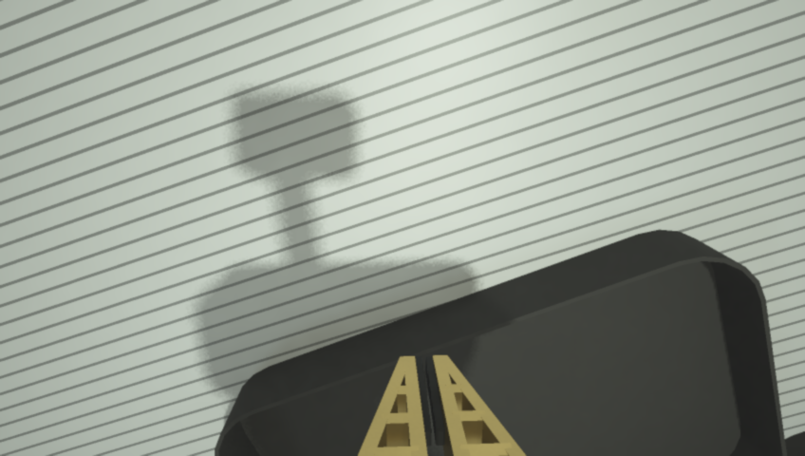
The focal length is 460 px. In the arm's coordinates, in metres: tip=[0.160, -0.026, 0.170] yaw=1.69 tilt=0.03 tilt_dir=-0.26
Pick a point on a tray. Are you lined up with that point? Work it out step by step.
Tray: pixel (556, 366)
Going straight down, the gripper lands at: (408, 231)
Gap right in the picture ≈ 0.089 m
Gap up in the picture ≈ -0.088 m
Picture right, in the arm's axes = (cos(yaw), sin(yaw)) = (cos(1.69), sin(1.69)) = (-0.119, 0.993)
Picture up, in the arm's axes = (-sin(yaw), cos(yaw)) = (-0.993, -0.119)
Move = gap right × picture right + gap up × picture up = 0.089 × (-0.119, 0.993) + (-0.088) × (-0.993, -0.119) = (0.077, 0.099) m
New position = tip + move = (0.160, -0.026) + (0.077, 0.099) = (0.237, 0.073) m
Length of the move = √(0.077² + 0.099²) = 0.125 m
Lined up (within 0.02 m)? 0.125 ≥ 0.02, so no
